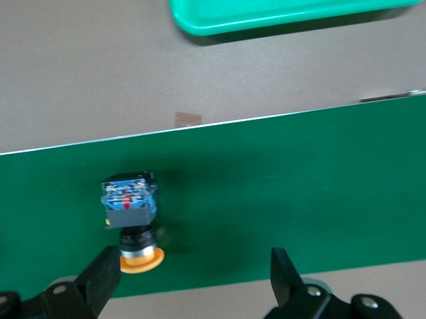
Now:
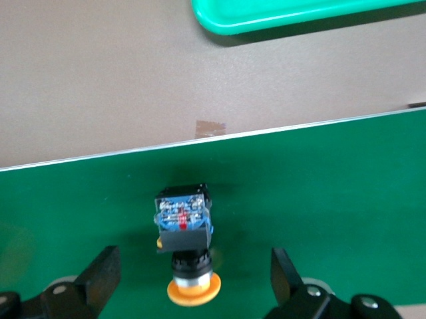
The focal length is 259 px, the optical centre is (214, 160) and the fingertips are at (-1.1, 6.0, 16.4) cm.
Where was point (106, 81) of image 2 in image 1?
[92, 75]
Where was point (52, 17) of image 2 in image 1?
[41, 14]
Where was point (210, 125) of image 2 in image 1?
[187, 116]
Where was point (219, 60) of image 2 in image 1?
[196, 58]
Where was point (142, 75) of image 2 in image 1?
[125, 70]
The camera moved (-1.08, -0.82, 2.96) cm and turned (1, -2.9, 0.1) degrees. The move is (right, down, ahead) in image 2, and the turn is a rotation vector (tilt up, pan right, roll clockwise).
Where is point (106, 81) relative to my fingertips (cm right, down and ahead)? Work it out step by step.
Match in image 1: (92, 75)
Lens distortion: small
Without the rotation = (92, 75) rotated by (-1, 2.9, -0.1) degrees = (108, 82)
Shift in x = 108 - 106 = 2 px, too small to triangulate
Estimated depth ≈ 25.2 cm
Right of the camera = (x - centre x) · depth / focal length = (106 - 214) · 25.2 / 259 = -10.5 cm
Down from the camera = (y - centre y) · depth / focal length = (81 - 160) · 25.2 / 259 = -7.7 cm
From the fingertips = (right, down, depth) - fingertips = (-10.5, -7.7, 25.2) - (-1.1, 6.0, 16.4) = (-9.4, -13.7, 8.8) cm
Would closing now pinch that exact spot? no
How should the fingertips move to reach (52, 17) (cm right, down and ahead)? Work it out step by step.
Match in image 1: (41, 14)
Lens distortion: small
Without the rotation = (41, 14) rotated by (-1, 2.9, -0.1) degrees = (61, 25)
Shift in x = 61 - 52 = 9 px, too small to triangulate
Estimated depth ≈ 24.5 cm
Right of the camera ≈ -15.6 cm
Down from the camera ≈ -13.8 cm
From the fingertips = (right, down, depth) - fingertips = (-15.6, -13.8, 24.5) - (-1.1, 6.0, 16.4) = (-14.5, -19.8, 8.1) cm
Would closing now pinch that exact spot? no
